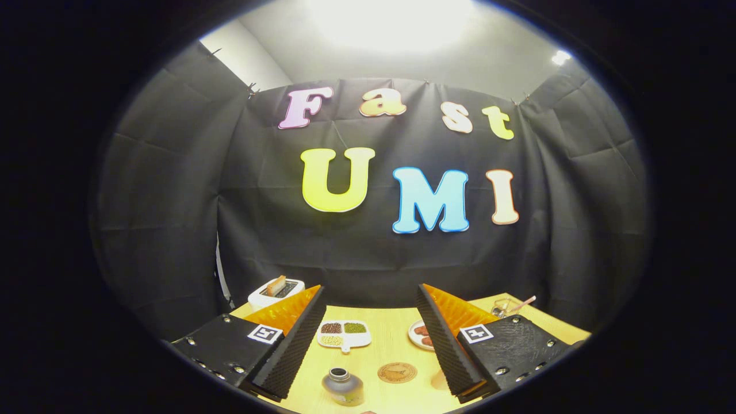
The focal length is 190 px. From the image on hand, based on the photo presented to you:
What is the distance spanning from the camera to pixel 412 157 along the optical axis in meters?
0.742

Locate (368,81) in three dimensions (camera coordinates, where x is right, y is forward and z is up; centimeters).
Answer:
(-3.5, 78.2, 83.3)

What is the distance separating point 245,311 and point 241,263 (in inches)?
12.24

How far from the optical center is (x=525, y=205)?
2.409 ft

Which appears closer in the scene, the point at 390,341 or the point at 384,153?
the point at 390,341

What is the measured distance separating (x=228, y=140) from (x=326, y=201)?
2.427 feet

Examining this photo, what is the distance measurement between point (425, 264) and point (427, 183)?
0.375 m

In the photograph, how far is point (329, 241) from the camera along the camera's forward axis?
28.44 inches

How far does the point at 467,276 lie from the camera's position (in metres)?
0.713

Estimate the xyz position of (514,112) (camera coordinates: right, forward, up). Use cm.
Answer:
(89.4, 77.1, 74.9)

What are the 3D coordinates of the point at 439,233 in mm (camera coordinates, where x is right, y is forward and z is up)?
(258, 723, -89)

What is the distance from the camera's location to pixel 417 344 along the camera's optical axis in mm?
390

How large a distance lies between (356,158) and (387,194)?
210mm

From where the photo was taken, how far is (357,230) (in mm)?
724

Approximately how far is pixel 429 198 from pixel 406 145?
0.280 m

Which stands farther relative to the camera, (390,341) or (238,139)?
(238,139)

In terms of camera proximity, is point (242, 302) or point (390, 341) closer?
point (390, 341)

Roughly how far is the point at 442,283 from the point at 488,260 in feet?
0.810

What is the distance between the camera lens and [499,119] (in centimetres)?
78.0

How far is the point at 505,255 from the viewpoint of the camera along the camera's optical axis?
719 mm

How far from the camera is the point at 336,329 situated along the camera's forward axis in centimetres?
48.3
